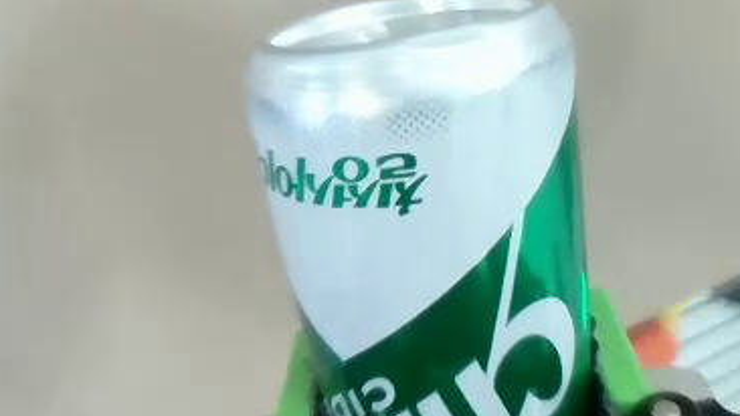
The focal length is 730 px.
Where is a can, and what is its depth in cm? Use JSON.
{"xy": [413, 128], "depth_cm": 9.3}
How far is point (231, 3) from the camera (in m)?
0.267
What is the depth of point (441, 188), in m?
0.095
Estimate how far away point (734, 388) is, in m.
0.561
